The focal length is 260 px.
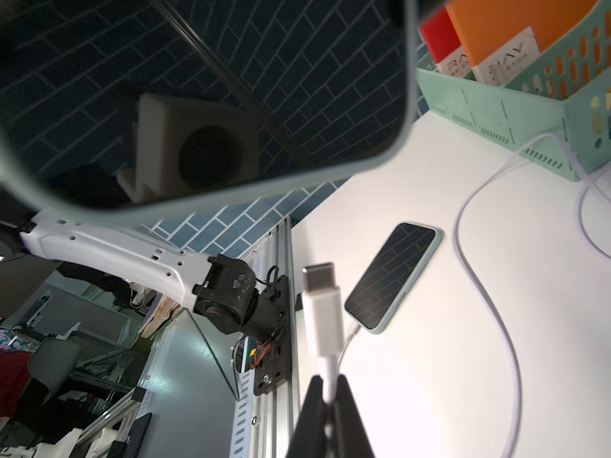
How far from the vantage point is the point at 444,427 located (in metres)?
0.21

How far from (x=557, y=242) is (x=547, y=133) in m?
0.10

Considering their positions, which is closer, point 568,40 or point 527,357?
point 527,357

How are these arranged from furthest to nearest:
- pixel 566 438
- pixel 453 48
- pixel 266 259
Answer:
1. pixel 266 259
2. pixel 453 48
3. pixel 566 438

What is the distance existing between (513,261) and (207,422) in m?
0.48

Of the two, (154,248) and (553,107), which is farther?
(154,248)

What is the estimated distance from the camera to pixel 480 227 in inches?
11.45

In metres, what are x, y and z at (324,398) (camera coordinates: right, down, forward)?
(0.006, 0.048, 0.077)

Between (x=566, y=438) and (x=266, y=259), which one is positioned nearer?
(x=566, y=438)

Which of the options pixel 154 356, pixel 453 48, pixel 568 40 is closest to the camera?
pixel 568 40

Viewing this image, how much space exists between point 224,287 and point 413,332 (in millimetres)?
244

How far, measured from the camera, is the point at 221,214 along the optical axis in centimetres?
66.7

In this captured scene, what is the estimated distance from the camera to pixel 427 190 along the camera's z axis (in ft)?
1.27

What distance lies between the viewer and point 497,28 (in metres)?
0.28

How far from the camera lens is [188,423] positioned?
1.491 feet

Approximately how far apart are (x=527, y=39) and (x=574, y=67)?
0.188 ft

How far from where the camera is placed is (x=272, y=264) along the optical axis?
58.0 centimetres

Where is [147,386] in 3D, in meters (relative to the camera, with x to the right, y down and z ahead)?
(-0.388, 0.363, 0.654)

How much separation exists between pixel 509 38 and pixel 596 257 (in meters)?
0.24

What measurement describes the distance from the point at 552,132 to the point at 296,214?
51.1 centimetres

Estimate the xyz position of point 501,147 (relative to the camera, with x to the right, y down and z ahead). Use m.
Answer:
(0.268, -0.103, 0.340)

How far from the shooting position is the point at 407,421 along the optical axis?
0.747ft

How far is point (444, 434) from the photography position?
0.668 ft
